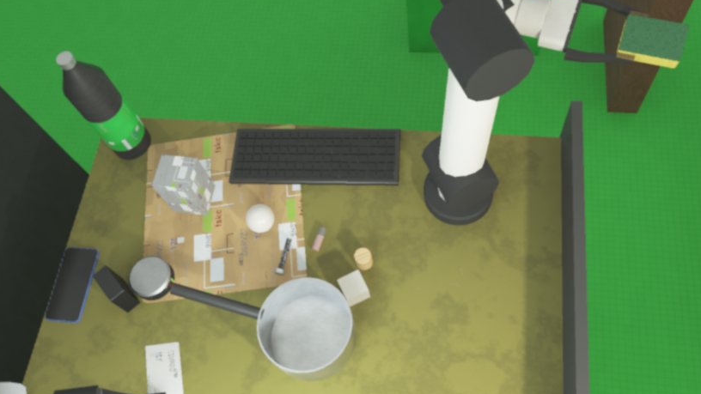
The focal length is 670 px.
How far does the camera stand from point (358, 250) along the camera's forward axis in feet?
4.228

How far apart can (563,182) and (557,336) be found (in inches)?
11.86

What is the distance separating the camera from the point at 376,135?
55.77 inches

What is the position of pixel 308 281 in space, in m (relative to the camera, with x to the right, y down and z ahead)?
(-0.076, 0.153, 1.223)

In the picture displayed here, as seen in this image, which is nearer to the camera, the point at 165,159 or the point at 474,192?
the point at 474,192

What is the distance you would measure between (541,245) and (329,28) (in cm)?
165.5

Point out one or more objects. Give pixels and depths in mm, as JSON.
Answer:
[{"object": "battery", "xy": [319, 239], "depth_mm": 1334}, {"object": "ball", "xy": [259, 218], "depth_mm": 1322}, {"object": "bottle", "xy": [103, 107], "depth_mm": 1309}, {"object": "box", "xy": [116, 289], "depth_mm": 1262}]

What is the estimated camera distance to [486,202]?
4.283 ft

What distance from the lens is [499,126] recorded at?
240.9 cm

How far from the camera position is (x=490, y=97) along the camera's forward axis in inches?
37.62

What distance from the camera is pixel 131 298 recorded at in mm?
1296

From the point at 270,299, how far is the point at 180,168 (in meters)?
0.319

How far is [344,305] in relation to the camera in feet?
4.060

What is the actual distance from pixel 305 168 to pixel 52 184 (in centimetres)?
74.7

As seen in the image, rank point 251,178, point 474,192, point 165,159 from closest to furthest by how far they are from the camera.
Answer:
point 474,192 < point 165,159 < point 251,178

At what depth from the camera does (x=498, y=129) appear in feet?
7.891

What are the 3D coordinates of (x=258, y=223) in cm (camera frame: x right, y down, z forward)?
(-18.2, 5.3, 132.4)
